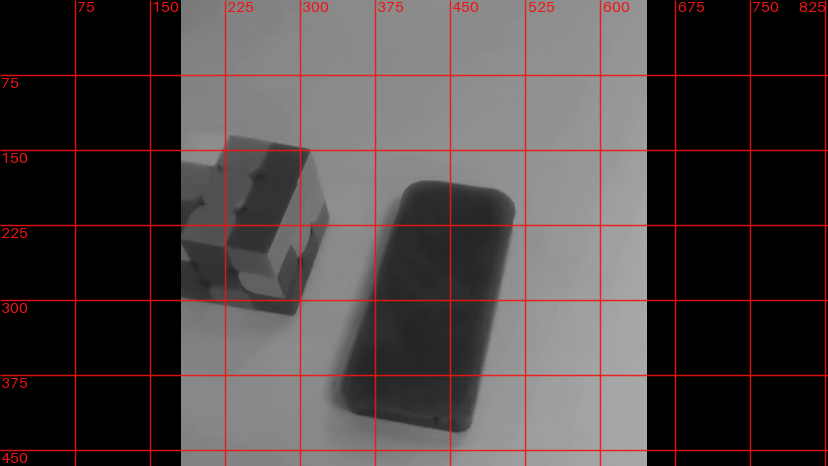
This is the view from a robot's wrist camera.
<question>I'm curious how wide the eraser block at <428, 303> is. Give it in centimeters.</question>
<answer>5.9</answer>
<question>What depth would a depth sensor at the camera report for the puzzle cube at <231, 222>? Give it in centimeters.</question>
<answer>29.6</answer>
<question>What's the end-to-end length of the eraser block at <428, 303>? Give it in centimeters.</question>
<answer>11.7</answer>
